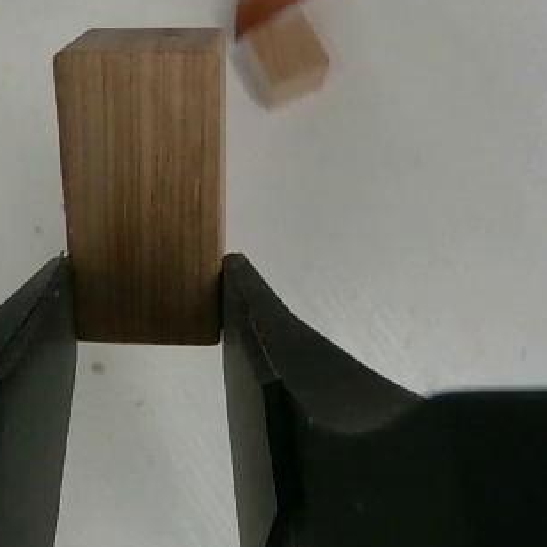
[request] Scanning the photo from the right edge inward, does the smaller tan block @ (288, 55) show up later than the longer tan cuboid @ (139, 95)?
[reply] no
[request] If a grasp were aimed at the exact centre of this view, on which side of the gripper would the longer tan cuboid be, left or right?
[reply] left
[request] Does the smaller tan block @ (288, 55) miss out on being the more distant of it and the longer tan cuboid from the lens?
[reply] no
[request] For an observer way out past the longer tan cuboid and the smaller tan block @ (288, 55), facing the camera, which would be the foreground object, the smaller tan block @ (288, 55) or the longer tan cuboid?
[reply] the smaller tan block
